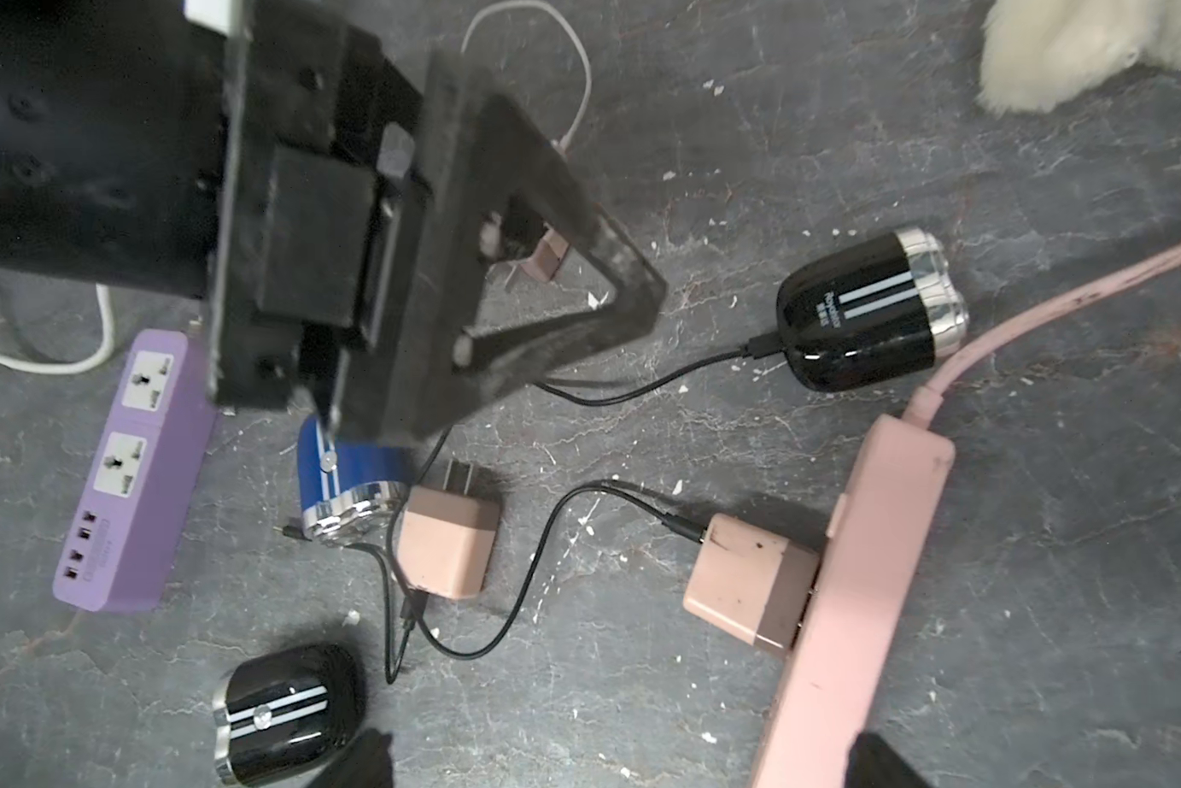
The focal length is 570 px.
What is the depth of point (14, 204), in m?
0.096
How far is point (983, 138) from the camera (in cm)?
26.9
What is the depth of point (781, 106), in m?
0.302
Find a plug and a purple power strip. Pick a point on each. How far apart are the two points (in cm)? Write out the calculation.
Plug: at (447, 526), depth ≈ 27.3 cm
Purple power strip: at (118, 554), depth ≈ 32.7 cm
Offset in the image plane ≈ 20.6 cm
Depth offset = 32.7 - 27.3 = 5.4 cm
Distance = √(offset in the image plane² + depth offset²) = √(20.6² + 5.4²) = 21.3 cm
